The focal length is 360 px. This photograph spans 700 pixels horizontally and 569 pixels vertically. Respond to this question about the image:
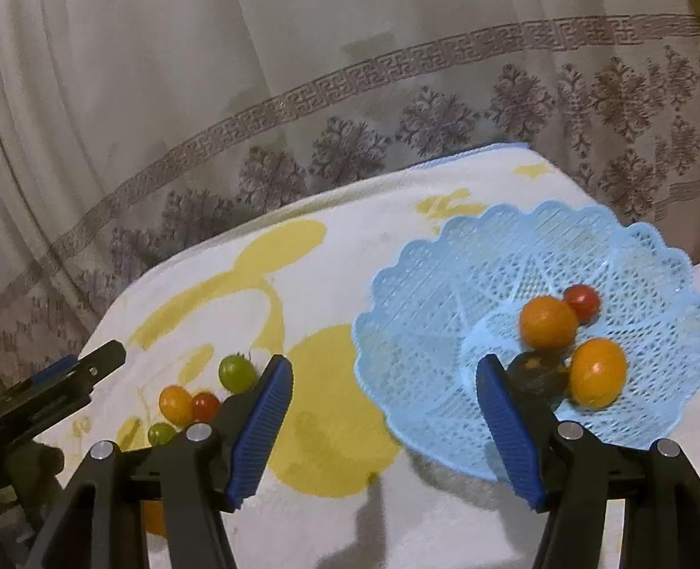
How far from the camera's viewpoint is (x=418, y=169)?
0.47 m

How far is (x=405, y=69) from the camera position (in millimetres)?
483

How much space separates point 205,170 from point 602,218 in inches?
23.64

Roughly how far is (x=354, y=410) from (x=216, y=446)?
181 millimetres

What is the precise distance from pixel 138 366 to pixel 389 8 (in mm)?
621

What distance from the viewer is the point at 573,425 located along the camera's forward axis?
0.230 ft

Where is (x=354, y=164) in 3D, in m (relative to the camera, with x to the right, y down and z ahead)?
(0.005, -0.206, 0.589)

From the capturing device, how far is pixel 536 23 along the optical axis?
1.223ft

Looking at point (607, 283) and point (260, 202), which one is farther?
point (260, 202)

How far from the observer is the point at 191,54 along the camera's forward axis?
0.46 m

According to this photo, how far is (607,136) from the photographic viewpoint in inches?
17.52

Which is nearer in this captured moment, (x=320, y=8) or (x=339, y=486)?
(x=339, y=486)

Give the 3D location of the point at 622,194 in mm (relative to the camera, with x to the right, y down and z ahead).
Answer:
(489, -160, 487)

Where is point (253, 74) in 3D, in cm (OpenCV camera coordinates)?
(-16.4, -33.6, 48.8)

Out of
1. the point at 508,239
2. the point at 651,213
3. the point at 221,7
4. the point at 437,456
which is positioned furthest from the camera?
the point at 651,213

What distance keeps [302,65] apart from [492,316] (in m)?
0.47

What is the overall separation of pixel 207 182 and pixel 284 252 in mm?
255

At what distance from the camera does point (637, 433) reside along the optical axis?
11.2cm

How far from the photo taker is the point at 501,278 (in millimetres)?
260

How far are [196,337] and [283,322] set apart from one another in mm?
126

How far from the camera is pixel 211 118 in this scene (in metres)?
0.53

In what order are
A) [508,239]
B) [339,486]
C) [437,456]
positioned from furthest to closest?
[508,239]
[339,486]
[437,456]
